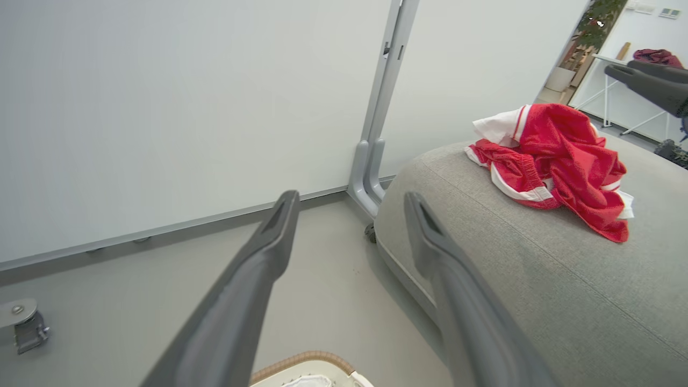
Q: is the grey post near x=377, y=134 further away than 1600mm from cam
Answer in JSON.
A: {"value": false}
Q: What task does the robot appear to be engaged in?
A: Tidying up laundry
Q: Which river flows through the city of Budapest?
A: The Danube flows through Budapest.
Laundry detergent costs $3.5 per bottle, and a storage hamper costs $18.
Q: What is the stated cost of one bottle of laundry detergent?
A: $3.5
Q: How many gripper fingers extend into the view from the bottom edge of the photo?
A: Two
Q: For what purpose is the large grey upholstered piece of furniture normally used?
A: Sitting on
